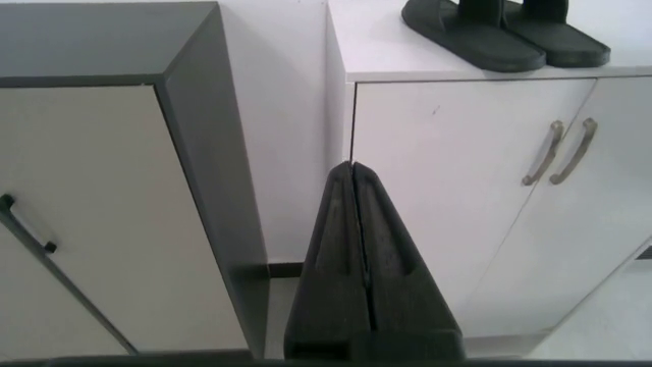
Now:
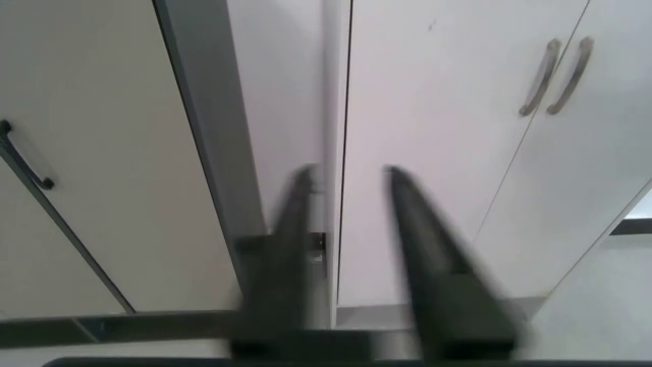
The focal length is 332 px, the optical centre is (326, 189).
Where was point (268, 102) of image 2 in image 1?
[270, 144]
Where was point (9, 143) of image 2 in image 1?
[11, 215]
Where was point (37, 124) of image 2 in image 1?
[39, 197]
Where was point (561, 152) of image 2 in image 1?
[564, 214]
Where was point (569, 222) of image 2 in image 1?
[572, 273]
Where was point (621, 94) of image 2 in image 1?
[626, 164]
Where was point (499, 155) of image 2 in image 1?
[501, 218]
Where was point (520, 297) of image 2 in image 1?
[522, 337]
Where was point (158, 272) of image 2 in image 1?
[159, 320]
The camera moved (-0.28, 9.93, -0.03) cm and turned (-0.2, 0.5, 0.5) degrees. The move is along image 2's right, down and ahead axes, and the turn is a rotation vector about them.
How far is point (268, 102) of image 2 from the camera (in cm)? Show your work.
In image 1: (270, 144)
Lens distortion: small
Without the rotation = (270, 144) rotated by (0.2, -0.5, -0.5) degrees = (267, 143)
Shift in y = 143 - 102 = 41 px
Pixels from centre = 143 - 189 = -46 px
Depth = (focal length · move down - pixels from centre · move ahead) / shift = (332 · 9.93 - (-46) · (-0.03)) / 41 = (3296.76 - 1.38) / 41 = 3295.38 / 41 = 80.4 cm
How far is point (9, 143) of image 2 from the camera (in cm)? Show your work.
In image 1: (11, 215)
Lens distortion: too large to triangulate
Depth by eye ≈ 44.9 cm
